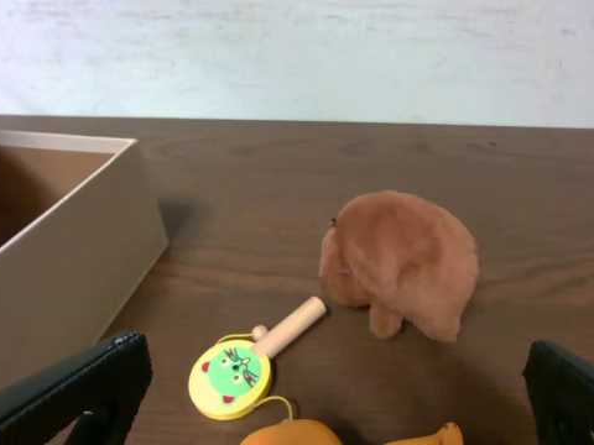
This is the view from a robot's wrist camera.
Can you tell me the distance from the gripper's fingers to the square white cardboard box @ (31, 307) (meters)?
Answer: 0.210 meters
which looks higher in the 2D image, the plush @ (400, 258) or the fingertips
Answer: The plush @ (400, 258)
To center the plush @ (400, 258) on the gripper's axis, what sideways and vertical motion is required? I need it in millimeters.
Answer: Right 39 millimeters; down 52 millimeters
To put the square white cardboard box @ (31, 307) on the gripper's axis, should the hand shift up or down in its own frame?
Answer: Down
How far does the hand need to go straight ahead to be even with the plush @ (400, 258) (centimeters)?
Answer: 14.2 centimeters
